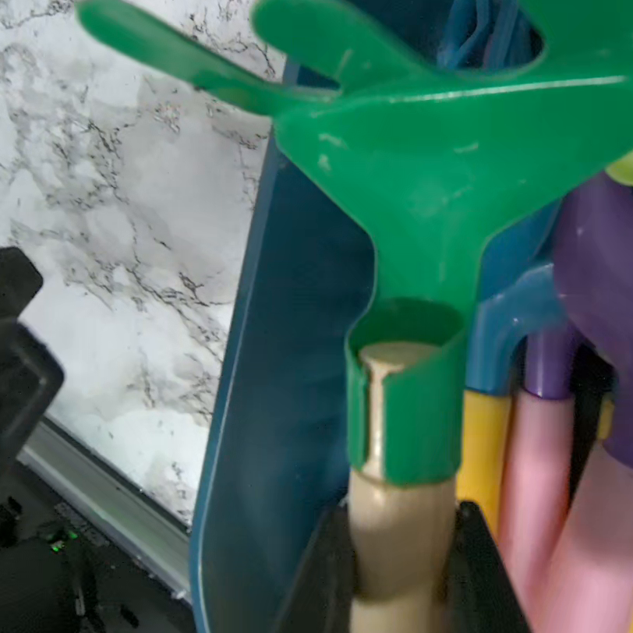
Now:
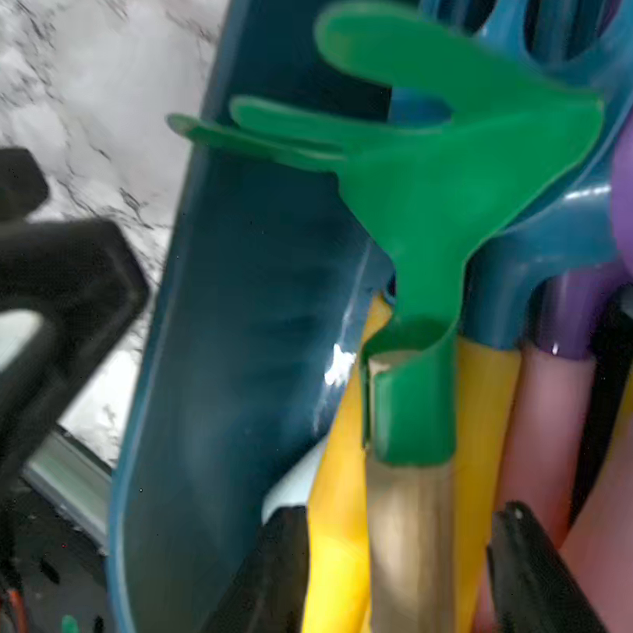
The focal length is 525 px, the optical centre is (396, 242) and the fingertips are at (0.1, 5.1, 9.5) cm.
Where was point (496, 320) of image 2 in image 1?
[488, 371]
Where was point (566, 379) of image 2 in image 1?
[549, 418]
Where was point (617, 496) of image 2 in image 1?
[585, 510]
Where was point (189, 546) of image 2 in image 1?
[253, 584]
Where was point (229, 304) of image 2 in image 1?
[278, 362]
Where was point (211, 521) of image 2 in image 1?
[270, 562]
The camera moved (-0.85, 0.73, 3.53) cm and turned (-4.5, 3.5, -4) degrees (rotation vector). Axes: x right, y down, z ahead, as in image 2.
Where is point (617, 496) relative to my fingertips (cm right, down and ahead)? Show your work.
Same point in image 1: (585, 510)
Lens distortion: small
Without the rotation = (585, 510) rotated by (4.5, -3.5, 4) degrees = (527, 466)
Disparity in x = 527 - 617 = -90 px
Pixels from centre = 527 - 396 = 131 px
Depth = (focal length * move right - pixels from centre * move ahead) / disparity = (525 * (-0.85) - 131 * 3.53) / (-90) = (-446.25 - 462.43) / (-90) = -908.68 / (-90) = 10.1 cm
Right of the camera ~ 4.3 cm
Down from the camera ~ 4.6 cm
Offset = (right, down, depth) - fingertips = (4.3, 4.6, 10.1) - (0.1, 5.1, 9.5) = (4.2, -0.5, 0.6) cm
Would closing now pinch that exact spot? maybe
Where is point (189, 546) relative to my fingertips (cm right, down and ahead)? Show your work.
Same point in image 1: (253, 584)
Lens distortion: small, but non-square pixels can throw off triangulation
Depth ~ 14.2 cm
Right of the camera ~ -5.6 cm
Down from the camera ~ 7.7 cm
Offset = (right, down, depth) - fingertips = (-5.6, 7.7, 14.2) - (0.1, 5.1, 9.5) = (-5.7, 2.6, 4.7) cm
Would closing now pinch that exact spot? no
